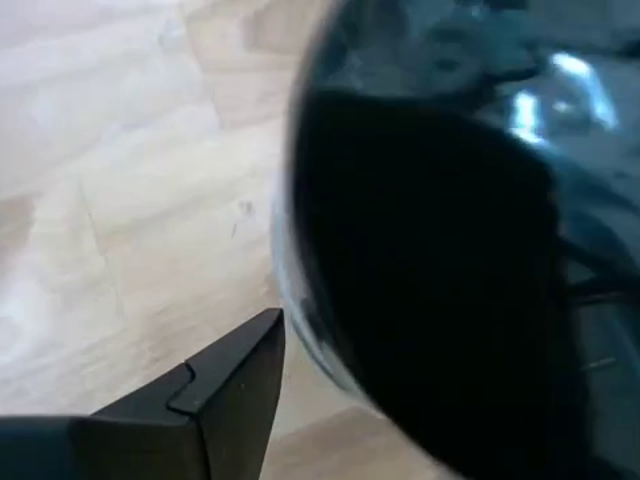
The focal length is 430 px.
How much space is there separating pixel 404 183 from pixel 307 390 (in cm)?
7.6

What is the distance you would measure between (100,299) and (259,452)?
0.267 feet

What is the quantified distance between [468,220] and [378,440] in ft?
0.26

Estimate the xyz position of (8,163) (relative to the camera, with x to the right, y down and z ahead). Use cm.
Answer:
(-10.1, -2.5, 14.3)

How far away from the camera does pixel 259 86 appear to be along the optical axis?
149 mm

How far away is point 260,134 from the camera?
14.7 centimetres

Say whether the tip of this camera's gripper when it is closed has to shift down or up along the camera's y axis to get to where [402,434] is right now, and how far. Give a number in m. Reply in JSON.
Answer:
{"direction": "down", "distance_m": 0.042}

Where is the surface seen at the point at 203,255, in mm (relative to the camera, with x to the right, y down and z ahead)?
(-37, 5, 141)

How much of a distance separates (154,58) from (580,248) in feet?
0.53

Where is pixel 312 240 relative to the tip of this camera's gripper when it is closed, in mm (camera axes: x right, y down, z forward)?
(-17, -20, 34)

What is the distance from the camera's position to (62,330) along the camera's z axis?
0.447 feet

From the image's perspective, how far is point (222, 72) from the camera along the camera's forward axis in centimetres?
14.9

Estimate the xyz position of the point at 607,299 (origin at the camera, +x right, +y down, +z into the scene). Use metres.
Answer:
(0.100, 0.021, 0.146)

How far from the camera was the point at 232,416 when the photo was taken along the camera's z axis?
2.78 inches

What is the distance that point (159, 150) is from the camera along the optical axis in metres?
0.14

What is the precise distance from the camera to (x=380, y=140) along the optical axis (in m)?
0.15

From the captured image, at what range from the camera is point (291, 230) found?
0.14 meters

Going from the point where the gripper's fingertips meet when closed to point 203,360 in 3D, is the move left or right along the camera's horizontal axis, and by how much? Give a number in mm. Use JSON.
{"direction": "left", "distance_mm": 35}

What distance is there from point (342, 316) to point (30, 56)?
0.447ft

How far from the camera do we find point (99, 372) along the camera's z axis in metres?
0.14

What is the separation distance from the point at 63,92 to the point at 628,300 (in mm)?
206

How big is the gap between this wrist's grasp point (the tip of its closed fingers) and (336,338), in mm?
34
